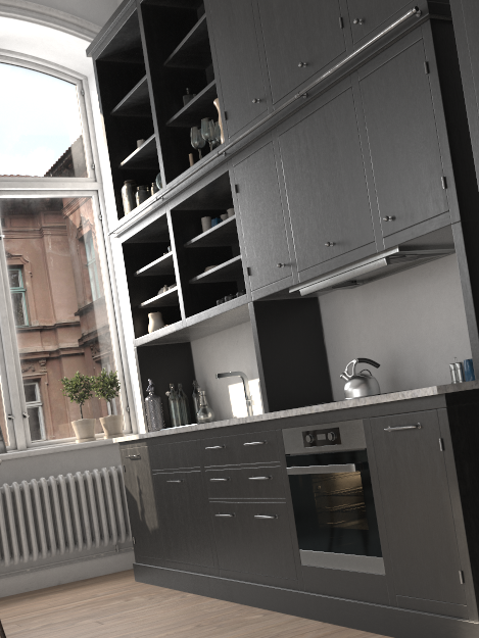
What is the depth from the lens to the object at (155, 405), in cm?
596.2
